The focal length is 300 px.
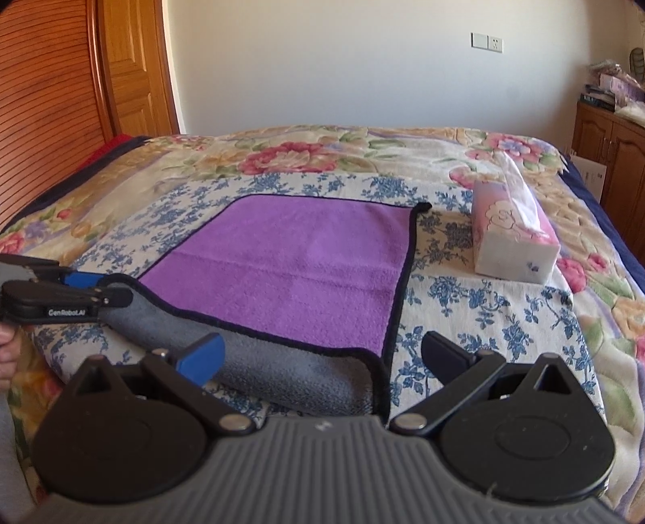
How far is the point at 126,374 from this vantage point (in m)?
0.073

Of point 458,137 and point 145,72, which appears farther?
point 145,72

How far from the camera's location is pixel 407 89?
137.3 cm

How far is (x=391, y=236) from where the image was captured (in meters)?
0.350

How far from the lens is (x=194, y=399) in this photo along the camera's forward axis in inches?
2.46

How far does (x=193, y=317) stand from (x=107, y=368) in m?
0.187

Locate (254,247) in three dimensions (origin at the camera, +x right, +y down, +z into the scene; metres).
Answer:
(-0.083, -0.020, 0.351)

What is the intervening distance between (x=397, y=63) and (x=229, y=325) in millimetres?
1609

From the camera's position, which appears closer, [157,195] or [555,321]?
[555,321]

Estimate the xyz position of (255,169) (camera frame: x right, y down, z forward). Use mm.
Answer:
(-167, -229, 681)

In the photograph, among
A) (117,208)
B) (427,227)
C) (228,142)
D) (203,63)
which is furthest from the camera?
(203,63)

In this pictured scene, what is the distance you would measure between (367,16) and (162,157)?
50.10 inches

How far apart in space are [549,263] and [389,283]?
17.8 cm

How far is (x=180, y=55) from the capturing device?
1484 millimetres

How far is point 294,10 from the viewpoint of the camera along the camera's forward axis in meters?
1.209

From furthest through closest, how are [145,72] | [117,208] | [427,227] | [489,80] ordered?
1. [145,72]
2. [489,80]
3. [117,208]
4. [427,227]

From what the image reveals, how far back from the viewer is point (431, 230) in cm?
37.2

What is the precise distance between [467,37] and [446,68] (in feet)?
0.769

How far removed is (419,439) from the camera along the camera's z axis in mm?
50

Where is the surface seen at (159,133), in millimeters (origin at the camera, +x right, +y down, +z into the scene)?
(-1101, -868, 1628)

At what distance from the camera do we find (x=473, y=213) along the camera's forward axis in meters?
0.352

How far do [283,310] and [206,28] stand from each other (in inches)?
79.04

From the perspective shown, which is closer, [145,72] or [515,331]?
[515,331]
